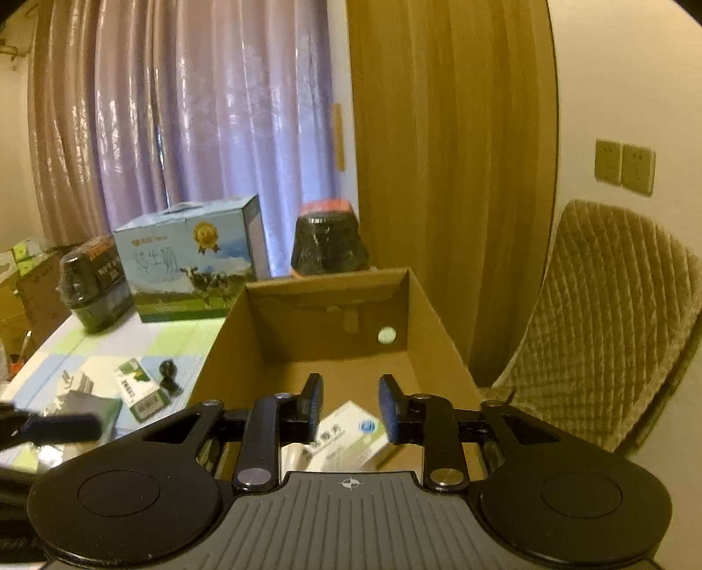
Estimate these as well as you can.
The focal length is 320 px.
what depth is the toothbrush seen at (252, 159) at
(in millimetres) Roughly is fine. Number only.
toothbrush not visible
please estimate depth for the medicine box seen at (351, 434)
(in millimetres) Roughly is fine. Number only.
314
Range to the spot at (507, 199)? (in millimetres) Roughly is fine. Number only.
685
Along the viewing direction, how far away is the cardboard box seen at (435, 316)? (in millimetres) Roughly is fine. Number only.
305
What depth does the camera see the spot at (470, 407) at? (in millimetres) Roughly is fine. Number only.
217
